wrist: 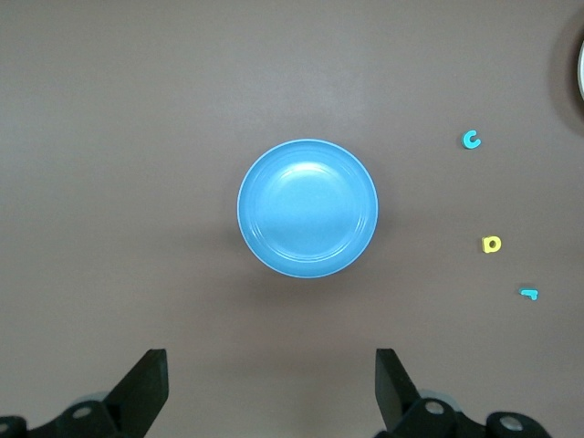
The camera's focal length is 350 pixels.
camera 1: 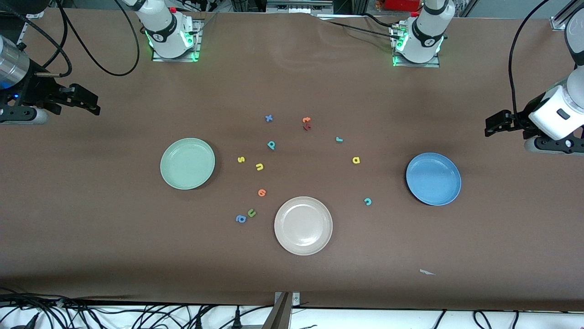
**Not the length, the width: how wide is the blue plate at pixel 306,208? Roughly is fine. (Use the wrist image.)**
I'd estimate 8 in.

